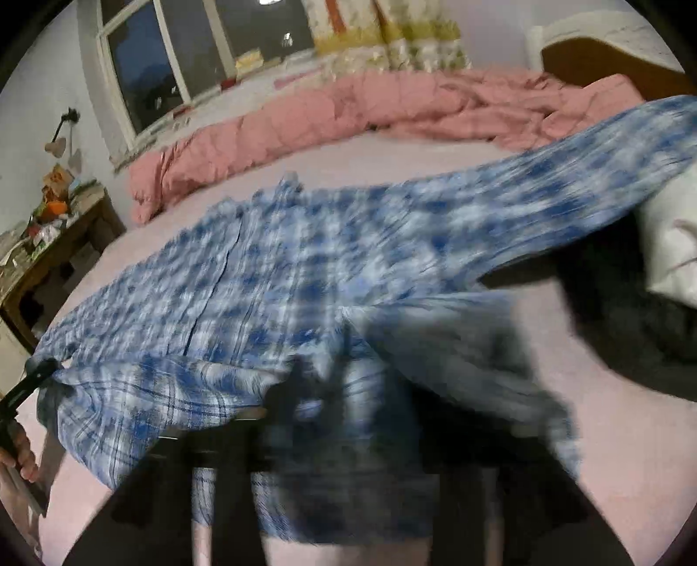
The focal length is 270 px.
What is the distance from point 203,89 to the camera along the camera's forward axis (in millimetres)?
943

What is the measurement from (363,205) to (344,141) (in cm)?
53.4

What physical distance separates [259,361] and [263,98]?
114.0 cm

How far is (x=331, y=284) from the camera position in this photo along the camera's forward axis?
250mm

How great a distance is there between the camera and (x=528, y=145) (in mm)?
393

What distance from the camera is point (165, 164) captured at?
722mm

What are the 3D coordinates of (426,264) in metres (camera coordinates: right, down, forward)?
(0.067, -0.016, 0.222)

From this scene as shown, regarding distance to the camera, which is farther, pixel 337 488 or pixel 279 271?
pixel 279 271

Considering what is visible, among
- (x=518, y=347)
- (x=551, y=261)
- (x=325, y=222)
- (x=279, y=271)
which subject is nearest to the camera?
(x=518, y=347)

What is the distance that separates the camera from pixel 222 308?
0.846ft

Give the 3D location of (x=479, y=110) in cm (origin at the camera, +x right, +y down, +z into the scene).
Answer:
(29.2, -38.8, 46.0)

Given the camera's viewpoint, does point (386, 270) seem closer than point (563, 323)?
No

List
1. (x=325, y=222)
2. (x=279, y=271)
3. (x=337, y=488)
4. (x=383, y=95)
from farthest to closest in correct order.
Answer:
1. (x=383, y=95)
2. (x=325, y=222)
3. (x=279, y=271)
4. (x=337, y=488)

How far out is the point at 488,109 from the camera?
0.445m

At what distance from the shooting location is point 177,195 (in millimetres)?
787

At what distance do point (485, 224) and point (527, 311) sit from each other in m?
0.073

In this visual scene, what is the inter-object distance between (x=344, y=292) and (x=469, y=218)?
125 millimetres

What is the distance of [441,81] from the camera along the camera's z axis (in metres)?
0.525

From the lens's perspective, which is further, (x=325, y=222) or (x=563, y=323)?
(x=325, y=222)

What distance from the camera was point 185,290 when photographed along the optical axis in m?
0.307

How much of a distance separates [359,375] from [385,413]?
33 millimetres

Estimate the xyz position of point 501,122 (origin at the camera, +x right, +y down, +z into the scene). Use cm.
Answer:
(32.6, -34.6, 43.2)

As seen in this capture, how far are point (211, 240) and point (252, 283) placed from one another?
186mm
